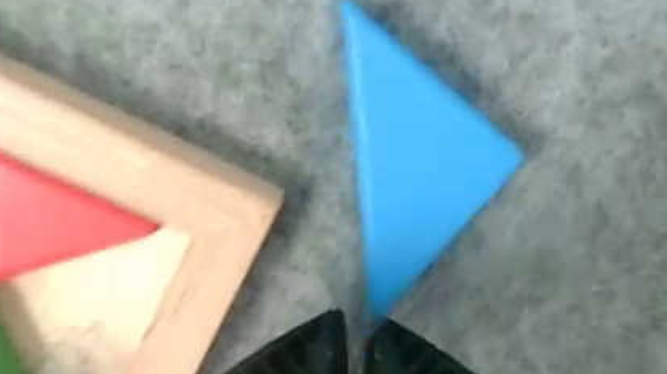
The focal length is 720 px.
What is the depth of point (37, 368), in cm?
11.9
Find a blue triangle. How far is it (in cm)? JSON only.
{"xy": [419, 152], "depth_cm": 10.6}
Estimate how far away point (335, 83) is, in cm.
10.9
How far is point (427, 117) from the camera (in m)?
0.104
